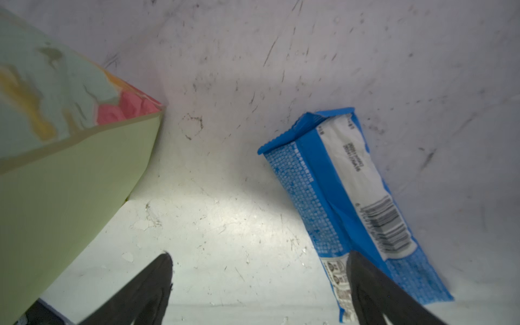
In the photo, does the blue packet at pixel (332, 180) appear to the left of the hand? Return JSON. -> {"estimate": false}
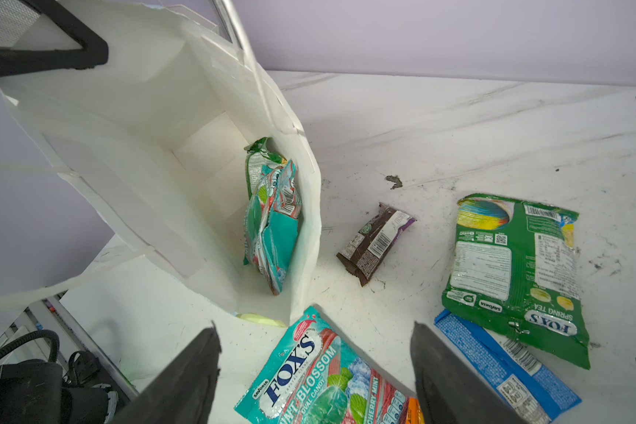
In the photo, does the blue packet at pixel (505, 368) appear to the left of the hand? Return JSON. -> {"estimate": false}
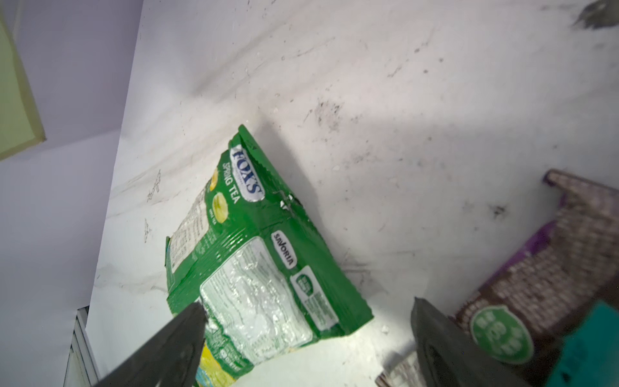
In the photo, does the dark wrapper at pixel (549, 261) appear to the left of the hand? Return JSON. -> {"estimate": false}
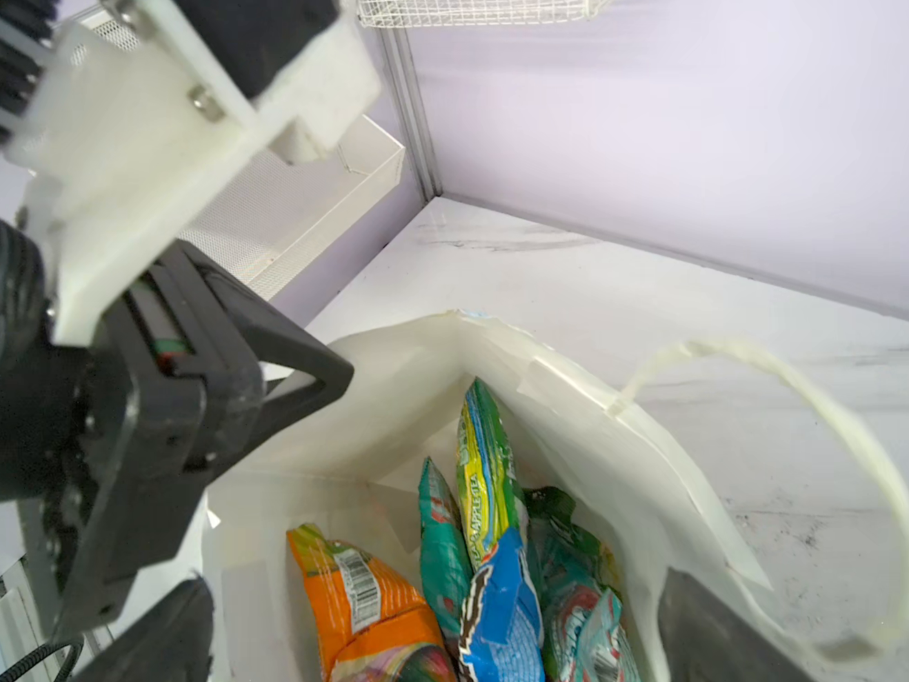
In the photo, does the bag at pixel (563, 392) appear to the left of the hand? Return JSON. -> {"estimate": false}
